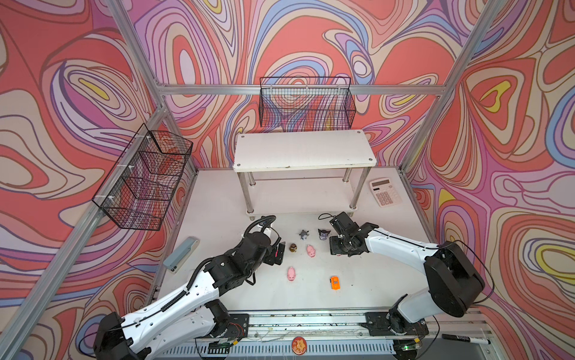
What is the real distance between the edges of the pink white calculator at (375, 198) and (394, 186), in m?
0.13
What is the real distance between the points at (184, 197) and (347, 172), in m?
0.85
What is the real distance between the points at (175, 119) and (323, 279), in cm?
96.2
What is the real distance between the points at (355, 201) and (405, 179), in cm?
49.5
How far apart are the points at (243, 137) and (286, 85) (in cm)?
29.4
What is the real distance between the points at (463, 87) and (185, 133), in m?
1.22
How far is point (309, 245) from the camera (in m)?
0.93
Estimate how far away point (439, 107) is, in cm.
96.4
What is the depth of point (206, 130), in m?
1.08
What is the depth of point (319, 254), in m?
0.92
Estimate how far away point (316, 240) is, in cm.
95.8
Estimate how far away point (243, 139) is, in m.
0.86
